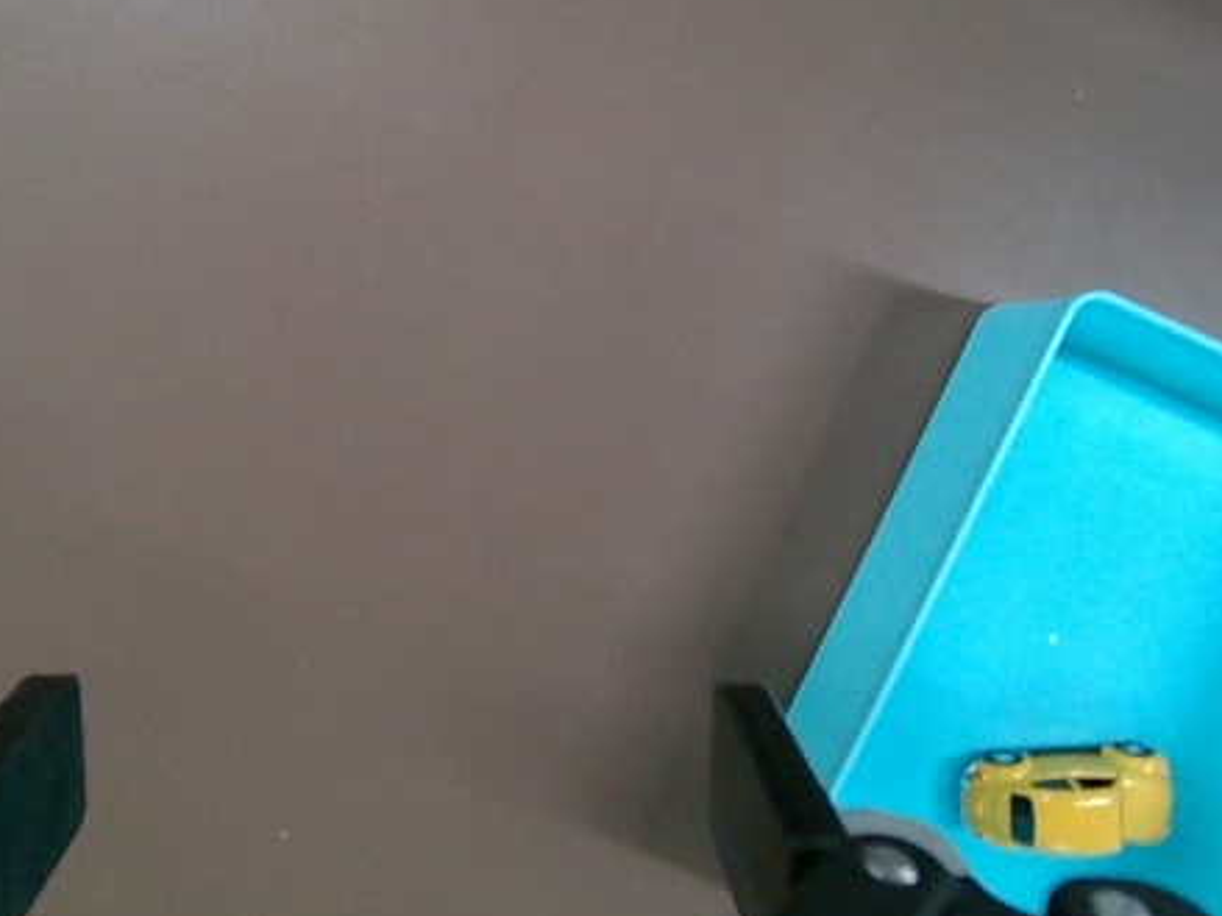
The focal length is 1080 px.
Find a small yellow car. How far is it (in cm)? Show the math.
Position in the image: (1056, 800)
Endpoints: (963, 809), (1169, 795)
Size in the image = sqrt((1169 - 963)^2 + (809 - 795)^2) = 206 px
Real size ≈ 10.3 cm
Distance = focal length * real size / size in the image = 1080 * 10.3 / 206 = 54.0 cm
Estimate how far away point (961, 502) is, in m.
0.467
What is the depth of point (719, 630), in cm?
57.1
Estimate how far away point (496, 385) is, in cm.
56.5
